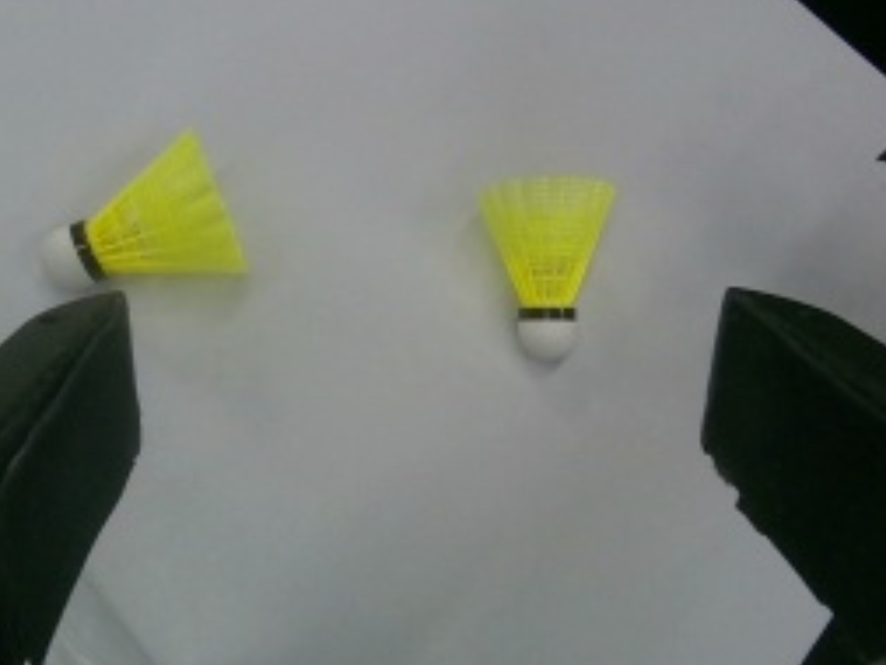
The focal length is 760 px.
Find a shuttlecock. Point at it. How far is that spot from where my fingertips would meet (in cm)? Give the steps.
Where the fingertips would meet: pixel (412, 337), depth ~ 11.4 cm
Shuttlecock: pixel (544, 211), depth ~ 33.9 cm
Forward = object depth - fingertip depth = 33.9 - 11.4 = 22.5 cm
Right of the fingertips ~ 7.8 cm
Down from the fingertips ~ -4.1 cm
Straight-line distance = sqrt(forward**2 + right**2 + down**2) = sqrt(22.5**2 + 7.8**2 + (-4.1)**2) = 24.2 cm
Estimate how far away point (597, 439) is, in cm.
35.3
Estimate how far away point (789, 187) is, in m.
0.44
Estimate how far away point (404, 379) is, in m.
0.34
